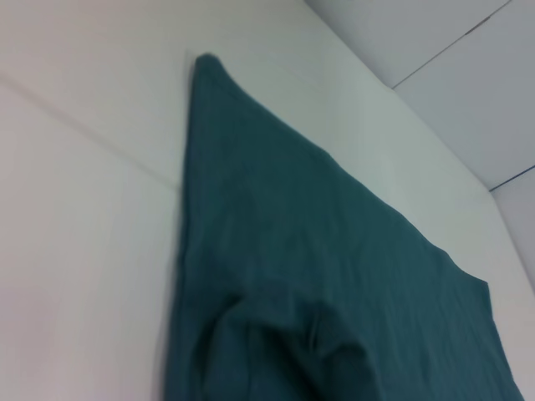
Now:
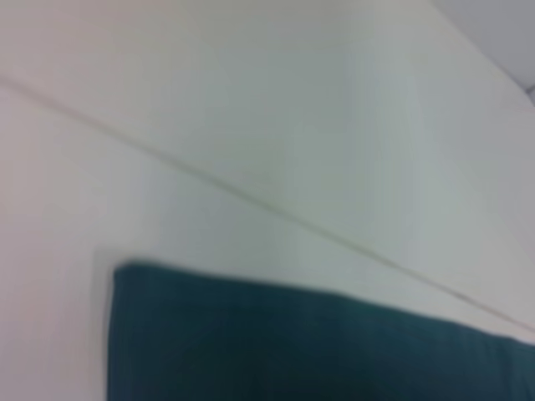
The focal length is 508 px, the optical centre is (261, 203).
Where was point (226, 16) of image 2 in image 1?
[238, 81]
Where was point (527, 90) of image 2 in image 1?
[490, 189]
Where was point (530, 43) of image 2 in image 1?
[494, 146]
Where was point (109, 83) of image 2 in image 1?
[138, 117]
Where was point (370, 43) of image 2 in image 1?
[357, 125]
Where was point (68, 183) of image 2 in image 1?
[97, 197]
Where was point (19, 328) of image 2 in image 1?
[44, 323]
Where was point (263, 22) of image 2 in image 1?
[268, 91]
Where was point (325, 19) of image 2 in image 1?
[319, 99]
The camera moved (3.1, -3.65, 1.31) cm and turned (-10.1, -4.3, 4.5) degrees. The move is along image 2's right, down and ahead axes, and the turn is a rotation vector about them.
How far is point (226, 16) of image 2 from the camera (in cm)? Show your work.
Same point in image 1: (238, 81)
Lens distortion: small
With the camera's turn undone = (238, 81) rotated by (10.1, 4.3, -4.5) degrees = (262, -18)
Parallax in x = 262 - 226 = 36 px
Pixels from centre = 262 - 261 = 1 px
Depth = (focal length × move right - pixels from centre × move ahead) / parallax = (508 × 3.1 - 1 × 1.31) / 36 = (1574.8 - 1.31) / 36 = 1573.49 / 36 = 43.7 cm
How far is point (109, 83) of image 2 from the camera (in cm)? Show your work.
Same point in image 1: (138, 117)
Lens distortion: small
With the camera's turn undone = (138, 117) rotated by (10.1, 4.3, -4.5) degrees = (163, 32)
Parallax in x = 163 - 109 = 54 px
Pixels from centre = 163 - 261 = -98 px
Depth = (focal length × move right - pixels from centre × move ahead) / parallax = (508 × 3.1 - (-98) × 1.31) / 54 = (1574.8 - (-128.38)) / 54 = 1703.18 / 54 = 31.5 cm
